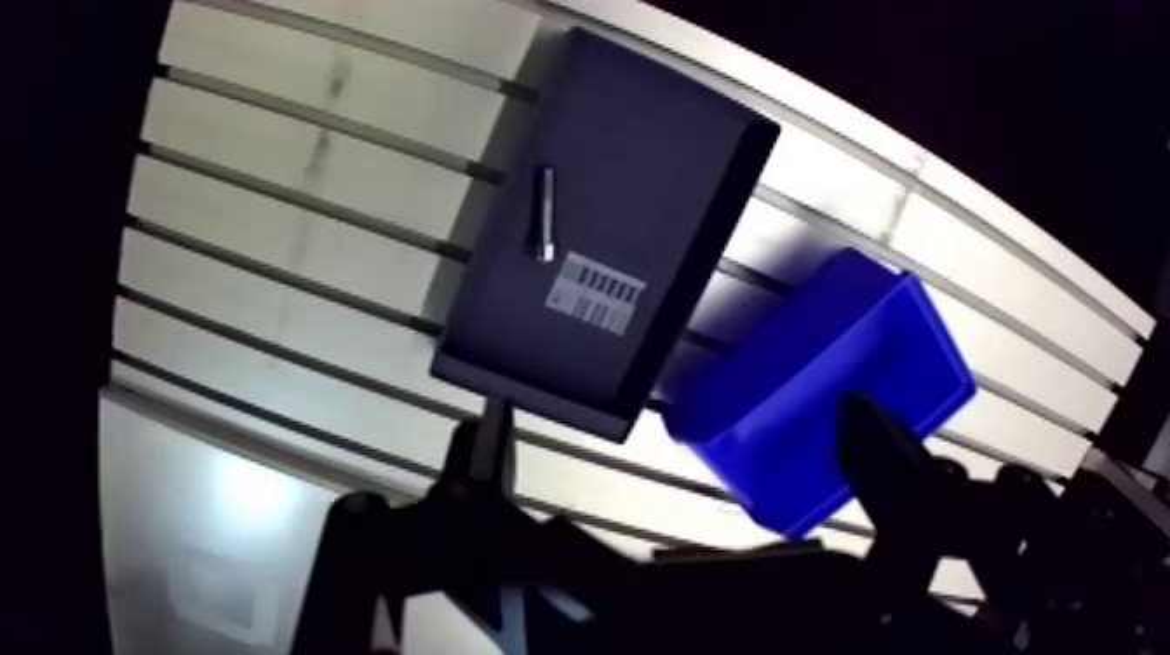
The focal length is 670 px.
Any idea how wide the white barcode label near (x=592, y=283) is? (in cm)
3.5 centimeters
Report the longest visible dimension of the white barcode label near (x=592, y=283). (in cm)
5.2 centimeters
Need depth of the dark rectangular tray near (x=653, y=148) from the camera. (in cm)
36.0 centimeters
How distant is the white barcode label near (x=592, y=283) from the dark rectangular tray near (x=653, y=148)? (in cm)
8.5 centimeters
For this image, determine the depth of the blue bin near (x=820, y=391). (in cm)
42.8 centimeters
